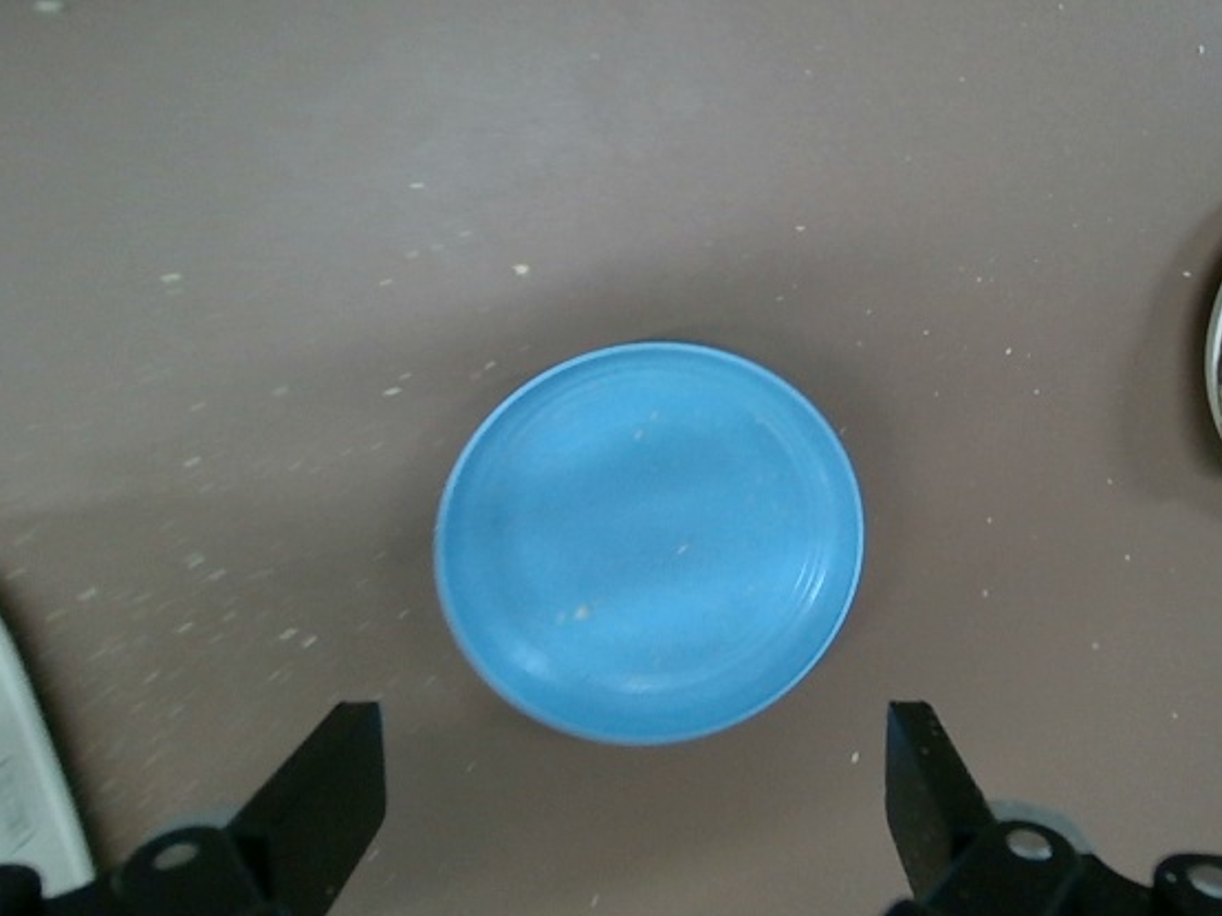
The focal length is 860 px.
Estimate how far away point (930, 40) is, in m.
0.39
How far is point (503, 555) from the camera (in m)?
0.40
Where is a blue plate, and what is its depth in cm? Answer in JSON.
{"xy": [648, 531], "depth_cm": 41.3}
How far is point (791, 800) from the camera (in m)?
0.47
